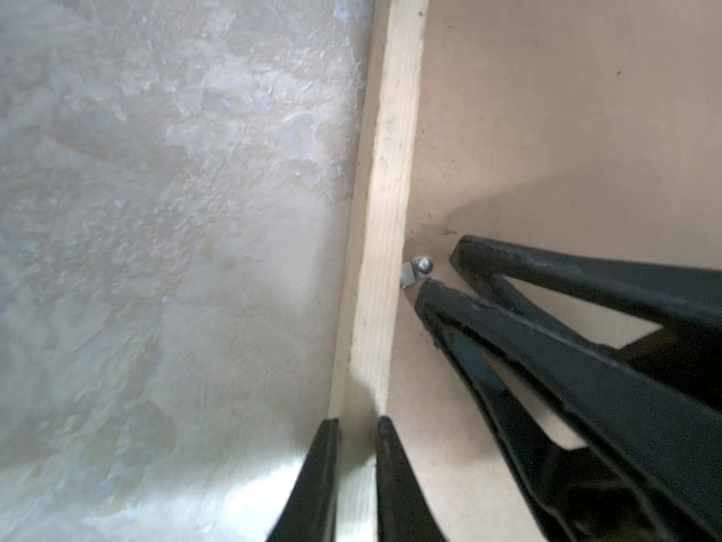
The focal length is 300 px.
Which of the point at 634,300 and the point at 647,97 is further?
the point at 647,97

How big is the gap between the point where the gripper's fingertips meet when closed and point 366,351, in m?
0.03

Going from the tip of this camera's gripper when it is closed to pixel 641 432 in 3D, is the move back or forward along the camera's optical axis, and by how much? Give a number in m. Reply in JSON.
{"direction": "back", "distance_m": 0.037}

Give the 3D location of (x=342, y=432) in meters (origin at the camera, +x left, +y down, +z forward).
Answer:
(0.006, 0.047, 0.095)

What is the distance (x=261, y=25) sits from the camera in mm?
106

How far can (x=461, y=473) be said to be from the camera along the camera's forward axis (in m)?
0.13

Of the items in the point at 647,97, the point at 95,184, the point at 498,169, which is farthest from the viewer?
the point at 647,97

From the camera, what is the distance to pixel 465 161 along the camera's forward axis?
0.12 meters

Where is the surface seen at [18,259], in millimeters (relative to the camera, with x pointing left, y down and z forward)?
(102, -3, 88)

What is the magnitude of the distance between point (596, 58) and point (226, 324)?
0.644 feet

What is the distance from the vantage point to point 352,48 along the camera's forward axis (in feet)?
0.38

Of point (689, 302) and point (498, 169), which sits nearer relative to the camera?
point (689, 302)

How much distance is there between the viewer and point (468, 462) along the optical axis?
0.419ft

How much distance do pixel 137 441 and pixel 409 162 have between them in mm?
123

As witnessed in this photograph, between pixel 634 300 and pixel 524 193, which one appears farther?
pixel 524 193

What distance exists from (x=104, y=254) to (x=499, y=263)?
0.13 metres

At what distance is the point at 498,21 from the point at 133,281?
0.552 feet

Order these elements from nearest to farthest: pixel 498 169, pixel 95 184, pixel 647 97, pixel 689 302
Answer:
1. pixel 689 302
2. pixel 95 184
3. pixel 498 169
4. pixel 647 97

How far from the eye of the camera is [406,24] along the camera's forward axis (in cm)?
9.9

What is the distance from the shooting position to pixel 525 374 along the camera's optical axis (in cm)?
7.7

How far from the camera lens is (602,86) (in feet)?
0.47

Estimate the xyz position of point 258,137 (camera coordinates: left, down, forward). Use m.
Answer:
(0.037, -0.045, 0.107)

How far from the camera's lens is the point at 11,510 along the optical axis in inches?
3.51

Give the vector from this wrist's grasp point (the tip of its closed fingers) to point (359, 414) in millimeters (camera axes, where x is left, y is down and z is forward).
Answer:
(-1, -6, 2)

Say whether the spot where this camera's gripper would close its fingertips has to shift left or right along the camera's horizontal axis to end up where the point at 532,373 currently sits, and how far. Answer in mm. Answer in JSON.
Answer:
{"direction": "right", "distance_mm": 43}

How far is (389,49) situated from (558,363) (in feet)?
0.32

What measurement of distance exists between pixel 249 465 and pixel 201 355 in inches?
1.59
